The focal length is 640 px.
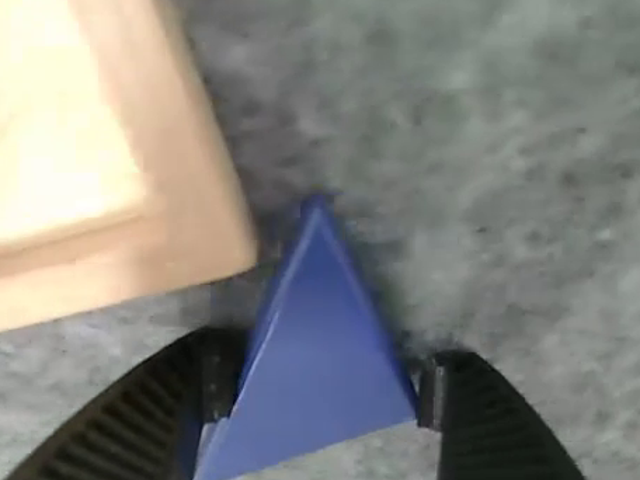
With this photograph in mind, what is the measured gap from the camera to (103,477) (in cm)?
8.6

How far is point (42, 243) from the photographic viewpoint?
0.113 m

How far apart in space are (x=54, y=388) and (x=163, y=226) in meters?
0.055

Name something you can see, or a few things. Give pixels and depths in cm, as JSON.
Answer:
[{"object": "tray", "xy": [187, 184], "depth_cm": 10.0}, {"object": "blue triangle", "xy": [313, 331], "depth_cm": 12.0}]

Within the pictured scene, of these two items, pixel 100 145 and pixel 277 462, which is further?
pixel 277 462

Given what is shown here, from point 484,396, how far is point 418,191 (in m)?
0.036

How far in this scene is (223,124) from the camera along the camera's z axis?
10.0 centimetres

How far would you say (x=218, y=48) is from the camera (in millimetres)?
93

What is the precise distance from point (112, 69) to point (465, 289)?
0.073 metres

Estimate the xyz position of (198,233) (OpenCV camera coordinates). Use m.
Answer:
(-0.020, -0.001, 0.105)

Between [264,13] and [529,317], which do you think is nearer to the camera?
[264,13]

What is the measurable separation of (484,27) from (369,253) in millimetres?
43

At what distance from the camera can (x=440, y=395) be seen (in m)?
0.118

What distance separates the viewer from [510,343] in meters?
0.130

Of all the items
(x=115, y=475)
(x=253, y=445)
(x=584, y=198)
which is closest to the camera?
(x=115, y=475)

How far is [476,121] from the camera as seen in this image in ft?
0.332

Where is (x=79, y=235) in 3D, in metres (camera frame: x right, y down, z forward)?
(-0.043, -0.001, 0.112)

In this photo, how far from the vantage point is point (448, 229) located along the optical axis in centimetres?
11.3
